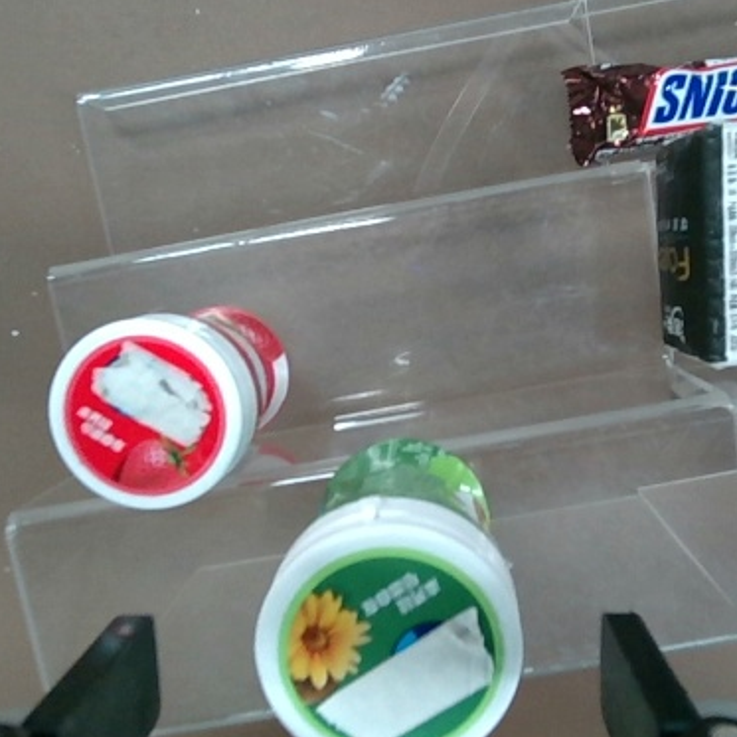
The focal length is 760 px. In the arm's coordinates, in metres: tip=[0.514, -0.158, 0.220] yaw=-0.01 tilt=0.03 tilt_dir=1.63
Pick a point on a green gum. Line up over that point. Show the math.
Green gum: pixel (388, 627)
Where the gripper would land: (382, 622)
Offset right in the image ≈ 0.002 m
Offset up in the image ≈ 0.001 m
Image right, in the arm's axes = (cos(yaw), sin(yaw)) = (cos(-0.01), sin(-0.01)) = (1.000, -0.010)
Image up, in the arm's axes = (-sin(yaw), cos(yaw)) = (0.010, 1.000)
Move = offset right * image right + offset up * image up = 0.002 * (1.000, -0.010) + 0.001 * (0.010, 1.000) = (0.002, 0.001) m
Target = tip + move = (0.514, -0.158) + (0.002, 0.001) = (0.516, -0.157) m
Distance to move = sqrt(0.002^2 + 0.001^2) = 0.002 m
Lined up before the move (within 0.02 m)? 0.002 < 0.02, so yes
